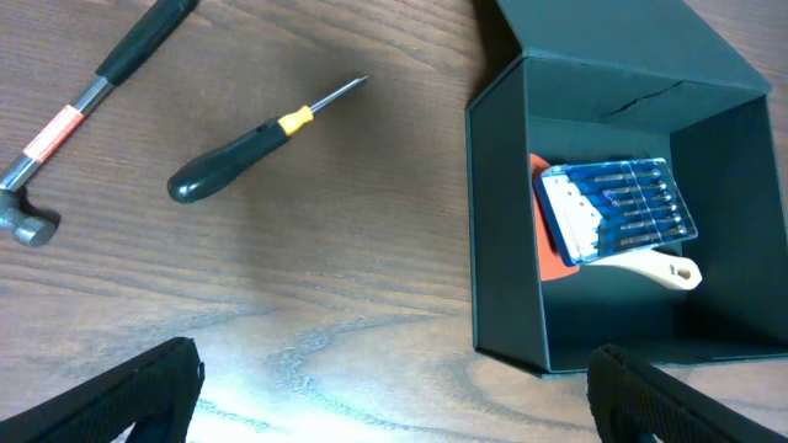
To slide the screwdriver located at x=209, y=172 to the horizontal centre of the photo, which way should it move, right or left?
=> right
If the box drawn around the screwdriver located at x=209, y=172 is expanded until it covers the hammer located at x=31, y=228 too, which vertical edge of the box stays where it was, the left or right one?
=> right
